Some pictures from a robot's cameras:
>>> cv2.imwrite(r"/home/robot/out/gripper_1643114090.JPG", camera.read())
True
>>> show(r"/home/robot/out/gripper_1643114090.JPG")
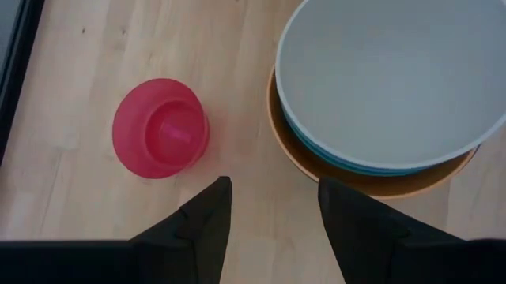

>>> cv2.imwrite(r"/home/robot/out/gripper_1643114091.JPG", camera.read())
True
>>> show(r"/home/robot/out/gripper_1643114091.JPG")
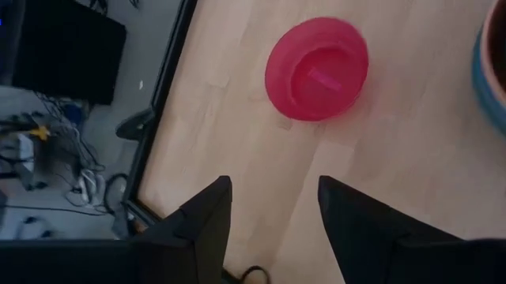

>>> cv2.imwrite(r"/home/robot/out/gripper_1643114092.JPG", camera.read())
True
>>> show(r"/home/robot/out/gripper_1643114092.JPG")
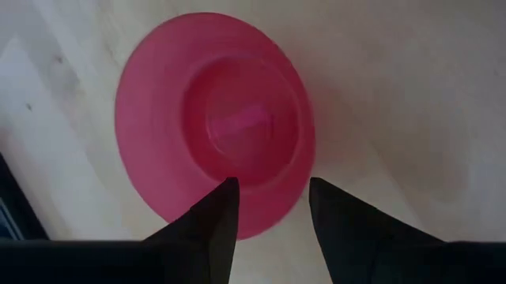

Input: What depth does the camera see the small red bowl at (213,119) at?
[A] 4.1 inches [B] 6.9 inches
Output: B
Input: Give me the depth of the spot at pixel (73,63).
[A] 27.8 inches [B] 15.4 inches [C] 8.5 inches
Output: C
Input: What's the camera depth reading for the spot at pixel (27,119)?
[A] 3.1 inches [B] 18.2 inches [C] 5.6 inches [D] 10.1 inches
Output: D
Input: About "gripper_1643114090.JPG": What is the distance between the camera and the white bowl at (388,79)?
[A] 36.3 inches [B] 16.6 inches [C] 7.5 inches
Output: C
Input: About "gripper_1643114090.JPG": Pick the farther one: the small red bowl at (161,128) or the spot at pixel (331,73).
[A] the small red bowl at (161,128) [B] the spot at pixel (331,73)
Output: A
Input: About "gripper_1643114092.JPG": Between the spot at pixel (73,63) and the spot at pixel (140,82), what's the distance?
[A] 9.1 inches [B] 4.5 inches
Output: B
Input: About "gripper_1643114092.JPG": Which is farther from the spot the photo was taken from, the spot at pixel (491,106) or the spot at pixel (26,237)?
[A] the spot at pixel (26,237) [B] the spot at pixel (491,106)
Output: A
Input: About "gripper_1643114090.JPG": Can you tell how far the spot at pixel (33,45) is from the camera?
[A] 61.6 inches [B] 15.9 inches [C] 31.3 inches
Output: B
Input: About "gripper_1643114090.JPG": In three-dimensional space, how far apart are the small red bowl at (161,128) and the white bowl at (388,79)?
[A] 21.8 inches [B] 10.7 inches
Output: B
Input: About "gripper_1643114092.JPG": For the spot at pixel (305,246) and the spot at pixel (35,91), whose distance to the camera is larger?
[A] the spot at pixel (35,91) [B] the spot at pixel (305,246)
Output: A
